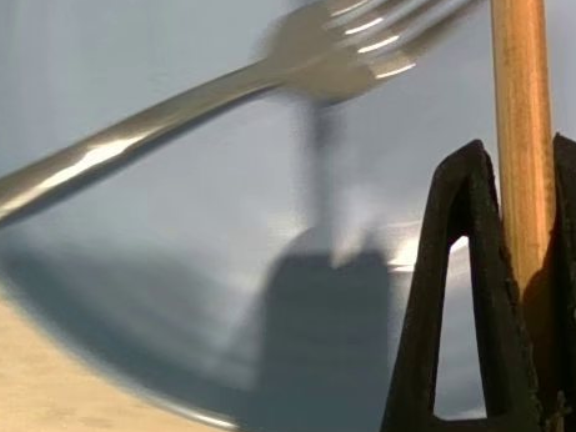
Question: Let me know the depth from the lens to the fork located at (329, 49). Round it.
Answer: 22 centimeters.

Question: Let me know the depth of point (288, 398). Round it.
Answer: 19 centimeters.

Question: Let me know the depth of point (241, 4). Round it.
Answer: 22 centimeters.

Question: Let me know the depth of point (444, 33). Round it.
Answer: 22 centimeters.

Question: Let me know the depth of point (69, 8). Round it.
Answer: 22 centimeters.

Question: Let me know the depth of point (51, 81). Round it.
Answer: 22 centimeters.

